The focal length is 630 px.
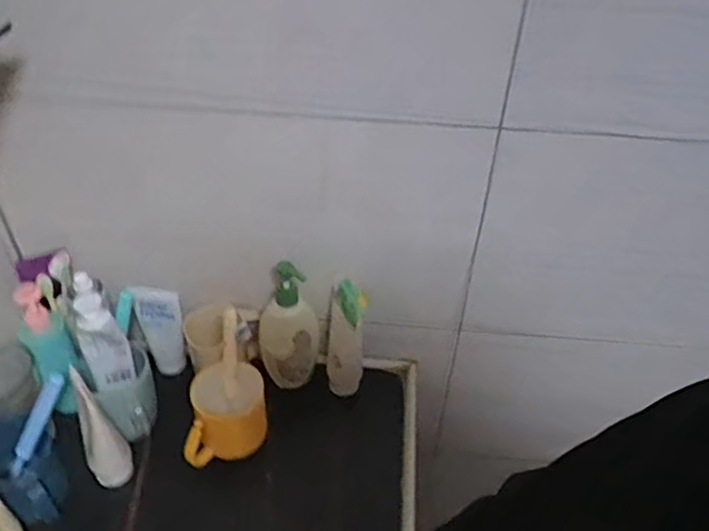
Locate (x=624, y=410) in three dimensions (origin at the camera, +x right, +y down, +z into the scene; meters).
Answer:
(0.385, 0.208, 0.896)

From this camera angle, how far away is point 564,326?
2.652ft

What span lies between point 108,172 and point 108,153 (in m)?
0.03

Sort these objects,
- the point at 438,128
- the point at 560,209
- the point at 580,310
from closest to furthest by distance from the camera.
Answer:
1. the point at 438,128
2. the point at 560,209
3. the point at 580,310

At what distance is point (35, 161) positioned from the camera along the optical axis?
71.9 cm

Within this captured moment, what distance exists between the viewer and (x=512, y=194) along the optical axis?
2.292 feet

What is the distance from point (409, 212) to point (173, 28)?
321mm

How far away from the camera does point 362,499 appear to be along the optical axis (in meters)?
0.74

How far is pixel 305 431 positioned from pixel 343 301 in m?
0.17

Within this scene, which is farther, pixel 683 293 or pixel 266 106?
pixel 683 293

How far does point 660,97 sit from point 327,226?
0.38 metres

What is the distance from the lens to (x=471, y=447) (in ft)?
3.18

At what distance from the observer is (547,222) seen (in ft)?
2.36

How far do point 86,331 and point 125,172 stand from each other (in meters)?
0.19

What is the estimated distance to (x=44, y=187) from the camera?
74.0 cm

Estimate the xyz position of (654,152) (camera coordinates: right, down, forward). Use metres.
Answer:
(0.305, -0.115, 0.638)

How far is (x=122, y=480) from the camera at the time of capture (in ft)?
2.44

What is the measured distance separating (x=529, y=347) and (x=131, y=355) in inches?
19.94

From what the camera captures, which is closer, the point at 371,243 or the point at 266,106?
the point at 266,106

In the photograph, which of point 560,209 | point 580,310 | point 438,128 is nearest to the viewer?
point 438,128

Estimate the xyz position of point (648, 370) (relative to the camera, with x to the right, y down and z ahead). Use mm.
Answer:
(395, 142, 844)

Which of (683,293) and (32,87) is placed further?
(683,293)

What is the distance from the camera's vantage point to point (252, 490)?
2.356 feet
